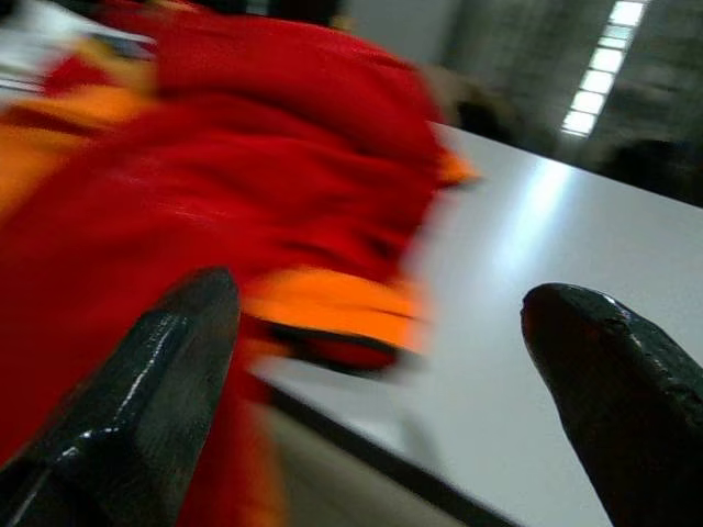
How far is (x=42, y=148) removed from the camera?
215mm

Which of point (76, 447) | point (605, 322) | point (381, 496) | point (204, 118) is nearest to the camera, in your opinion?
point (76, 447)

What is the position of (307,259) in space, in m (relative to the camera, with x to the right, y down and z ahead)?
(-0.022, 0.000, 0.217)

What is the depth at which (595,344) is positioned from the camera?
0.252ft

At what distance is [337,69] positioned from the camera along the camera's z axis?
0.253 metres

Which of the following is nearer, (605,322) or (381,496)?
(605,322)

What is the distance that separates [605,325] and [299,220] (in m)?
0.167

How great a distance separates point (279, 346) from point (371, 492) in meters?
0.068

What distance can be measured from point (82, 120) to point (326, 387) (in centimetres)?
18.1

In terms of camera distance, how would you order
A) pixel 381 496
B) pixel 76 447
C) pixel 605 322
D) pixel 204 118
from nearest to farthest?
pixel 76 447
pixel 605 322
pixel 381 496
pixel 204 118

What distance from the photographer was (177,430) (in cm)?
6.8

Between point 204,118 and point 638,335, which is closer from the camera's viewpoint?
point 638,335

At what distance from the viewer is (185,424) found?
0.070 m

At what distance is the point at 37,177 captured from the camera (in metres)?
0.197

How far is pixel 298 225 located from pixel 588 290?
0.513 feet

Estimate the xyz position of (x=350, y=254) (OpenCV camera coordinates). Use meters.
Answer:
(-0.001, -0.003, 0.228)

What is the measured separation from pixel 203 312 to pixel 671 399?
72mm

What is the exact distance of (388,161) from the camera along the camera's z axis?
26.3 cm

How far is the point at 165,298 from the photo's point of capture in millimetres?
80

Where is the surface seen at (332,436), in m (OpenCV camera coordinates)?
(-0.008, 0.067, 0.170)

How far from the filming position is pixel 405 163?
0.271 m

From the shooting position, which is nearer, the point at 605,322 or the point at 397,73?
the point at 605,322

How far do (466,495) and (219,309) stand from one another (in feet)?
0.408
